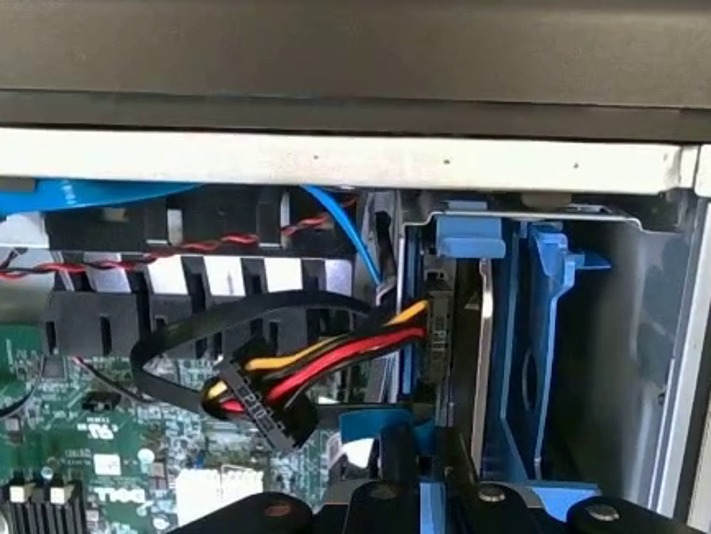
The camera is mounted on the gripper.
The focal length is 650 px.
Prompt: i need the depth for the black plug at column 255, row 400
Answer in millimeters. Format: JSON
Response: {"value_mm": 130}

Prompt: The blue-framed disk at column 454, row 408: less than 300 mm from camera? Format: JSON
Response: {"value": true}

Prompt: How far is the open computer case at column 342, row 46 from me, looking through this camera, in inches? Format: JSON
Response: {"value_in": 5.3}

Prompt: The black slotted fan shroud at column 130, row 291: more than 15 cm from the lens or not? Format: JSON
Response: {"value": true}

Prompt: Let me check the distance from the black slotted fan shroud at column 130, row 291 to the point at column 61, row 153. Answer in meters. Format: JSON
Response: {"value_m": 0.097}

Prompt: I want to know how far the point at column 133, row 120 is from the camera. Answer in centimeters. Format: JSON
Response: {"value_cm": 14.1}

